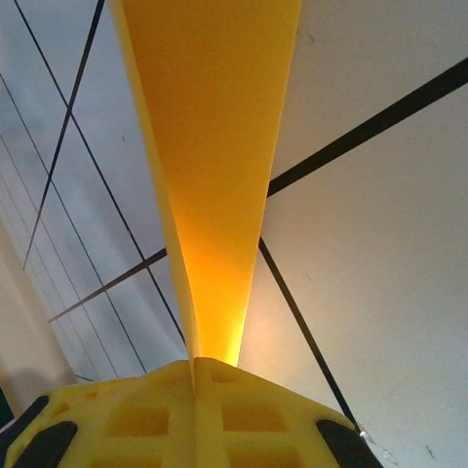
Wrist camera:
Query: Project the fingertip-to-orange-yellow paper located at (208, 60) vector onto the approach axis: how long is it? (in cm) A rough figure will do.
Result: About 5 centimeters
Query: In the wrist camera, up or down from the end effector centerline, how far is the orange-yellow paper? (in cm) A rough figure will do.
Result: Up: 7 centimeters
